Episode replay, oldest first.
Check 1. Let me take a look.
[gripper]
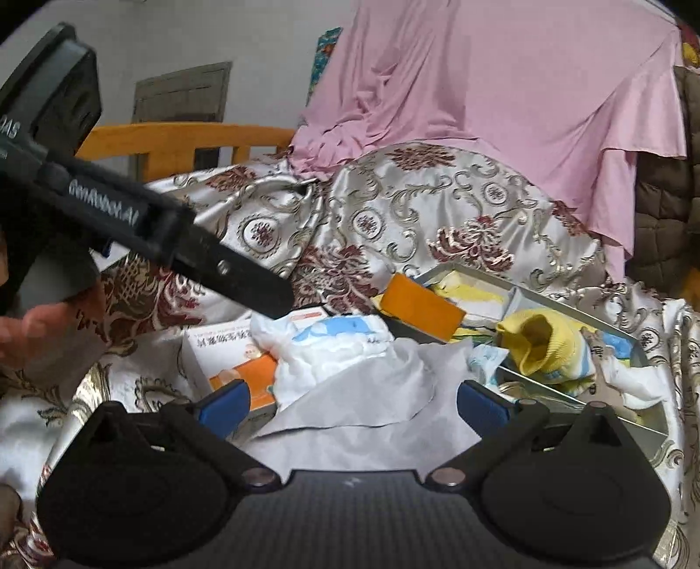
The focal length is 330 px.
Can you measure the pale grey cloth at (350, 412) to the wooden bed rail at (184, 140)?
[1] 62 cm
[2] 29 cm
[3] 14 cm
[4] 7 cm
[1]
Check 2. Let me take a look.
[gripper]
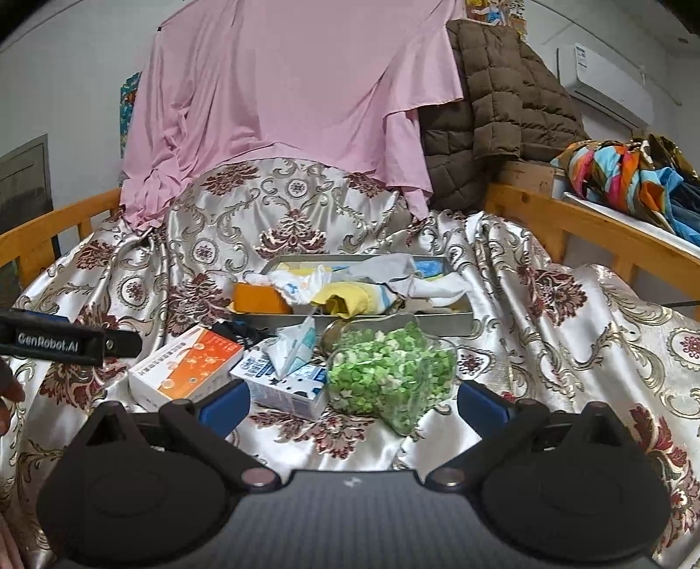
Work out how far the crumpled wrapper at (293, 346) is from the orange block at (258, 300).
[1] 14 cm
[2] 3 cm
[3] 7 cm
[1]
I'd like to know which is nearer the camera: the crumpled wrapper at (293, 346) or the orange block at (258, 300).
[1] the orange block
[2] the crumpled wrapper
[2]
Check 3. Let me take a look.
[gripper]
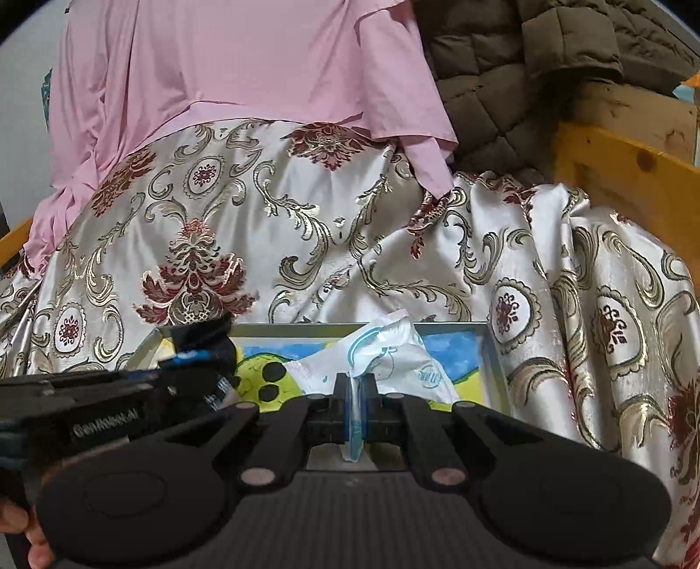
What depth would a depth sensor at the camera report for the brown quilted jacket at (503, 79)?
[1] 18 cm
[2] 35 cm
[2]
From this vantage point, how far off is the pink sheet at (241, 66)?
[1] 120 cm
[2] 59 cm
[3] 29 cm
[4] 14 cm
[2]
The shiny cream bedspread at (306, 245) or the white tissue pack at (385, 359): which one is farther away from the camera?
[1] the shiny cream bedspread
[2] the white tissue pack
[1]
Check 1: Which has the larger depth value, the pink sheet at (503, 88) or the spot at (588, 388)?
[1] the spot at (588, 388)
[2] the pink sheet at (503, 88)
[2]
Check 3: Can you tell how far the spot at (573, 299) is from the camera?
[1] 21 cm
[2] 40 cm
[1]
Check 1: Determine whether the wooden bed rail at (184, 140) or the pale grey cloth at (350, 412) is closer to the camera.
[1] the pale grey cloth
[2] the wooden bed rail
[1]
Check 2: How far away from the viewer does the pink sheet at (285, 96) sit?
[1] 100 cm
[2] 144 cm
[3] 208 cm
[1]
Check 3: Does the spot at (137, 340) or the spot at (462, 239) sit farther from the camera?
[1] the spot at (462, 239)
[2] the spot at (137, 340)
[1]
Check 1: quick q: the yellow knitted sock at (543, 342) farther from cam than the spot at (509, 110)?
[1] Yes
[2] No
[2]
